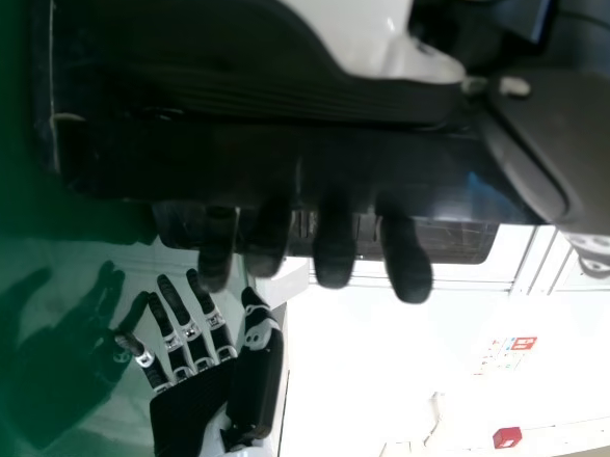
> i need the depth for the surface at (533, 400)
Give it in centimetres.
91.8 centimetres from the camera.
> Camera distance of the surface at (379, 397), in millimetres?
Around 904 millimetres.
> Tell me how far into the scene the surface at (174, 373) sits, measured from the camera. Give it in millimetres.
272 millimetres, roughly.
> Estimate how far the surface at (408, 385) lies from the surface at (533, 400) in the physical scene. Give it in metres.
Roughly 0.382 metres in a straight line.
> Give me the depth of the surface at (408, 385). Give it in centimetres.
I'd estimate 87.5 centimetres.
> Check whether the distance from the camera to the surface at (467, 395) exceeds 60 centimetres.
yep
